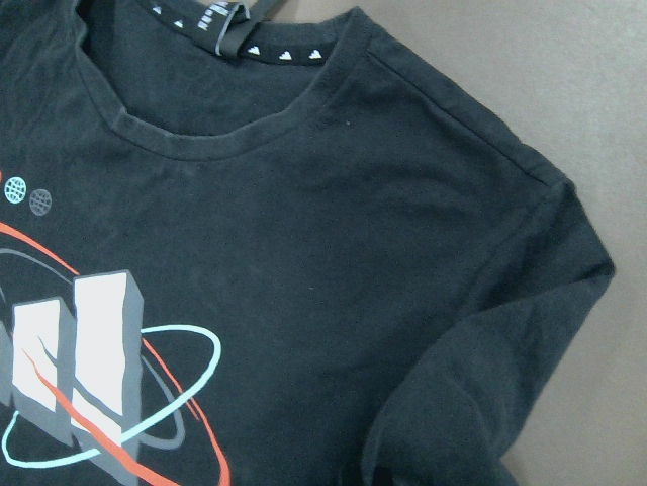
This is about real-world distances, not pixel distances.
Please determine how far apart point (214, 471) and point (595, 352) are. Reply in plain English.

About 0.213 m.

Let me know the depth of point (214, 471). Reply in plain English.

Estimated at 0.264 m.

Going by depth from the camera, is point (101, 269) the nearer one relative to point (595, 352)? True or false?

False.

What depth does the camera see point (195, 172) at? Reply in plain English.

0.286 m or so.

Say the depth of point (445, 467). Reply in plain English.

Point (445, 467) sits about 0.196 m away.

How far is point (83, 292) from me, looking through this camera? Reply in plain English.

0.298 m or so.

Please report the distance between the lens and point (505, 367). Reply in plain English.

Around 0.215 m.

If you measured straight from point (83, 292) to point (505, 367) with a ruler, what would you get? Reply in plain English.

Roughly 0.252 m.

